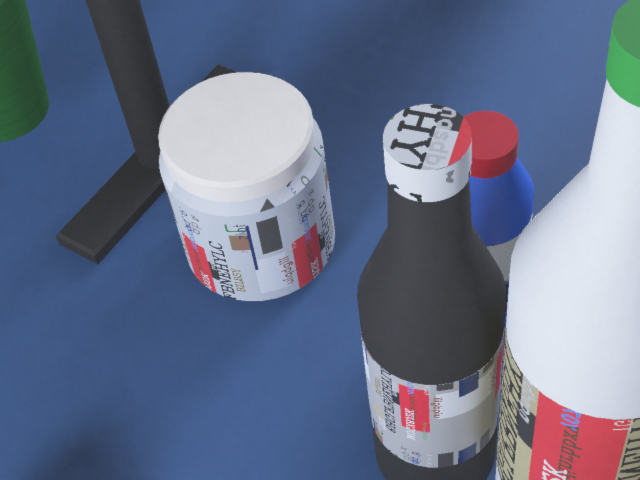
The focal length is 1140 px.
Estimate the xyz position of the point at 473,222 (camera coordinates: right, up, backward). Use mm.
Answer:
(72, 8, -536)

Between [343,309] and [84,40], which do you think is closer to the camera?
[343,309]

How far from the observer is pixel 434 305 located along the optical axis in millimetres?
430

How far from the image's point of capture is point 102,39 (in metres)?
0.605

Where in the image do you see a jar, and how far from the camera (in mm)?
(248,185), 555 mm

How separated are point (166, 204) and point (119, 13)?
5.30 inches

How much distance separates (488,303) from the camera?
442 mm

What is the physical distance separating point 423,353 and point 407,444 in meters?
0.081

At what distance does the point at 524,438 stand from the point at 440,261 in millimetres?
87

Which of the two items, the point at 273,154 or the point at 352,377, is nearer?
the point at 273,154

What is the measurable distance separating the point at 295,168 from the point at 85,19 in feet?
0.967

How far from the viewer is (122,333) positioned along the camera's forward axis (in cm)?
63.0

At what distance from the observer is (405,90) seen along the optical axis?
2.367 ft

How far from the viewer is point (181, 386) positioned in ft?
1.987

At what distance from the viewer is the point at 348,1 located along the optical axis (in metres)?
0.777

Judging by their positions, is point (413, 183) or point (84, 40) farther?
point (84, 40)

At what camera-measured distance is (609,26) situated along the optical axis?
73.9 centimetres

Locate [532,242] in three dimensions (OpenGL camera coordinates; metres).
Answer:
(0.073, -0.001, -0.392)
